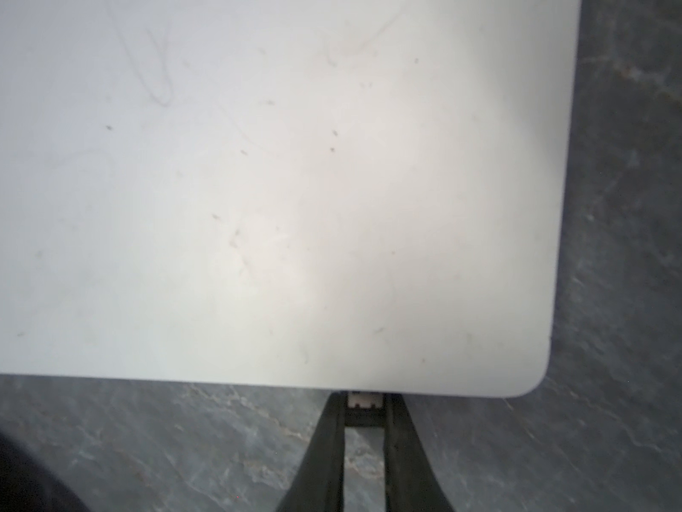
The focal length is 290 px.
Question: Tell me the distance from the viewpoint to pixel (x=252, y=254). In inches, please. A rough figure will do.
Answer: 3 in

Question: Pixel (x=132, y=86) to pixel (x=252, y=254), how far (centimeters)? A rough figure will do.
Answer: 5 cm

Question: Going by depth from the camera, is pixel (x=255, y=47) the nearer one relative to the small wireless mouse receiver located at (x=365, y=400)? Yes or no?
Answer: yes

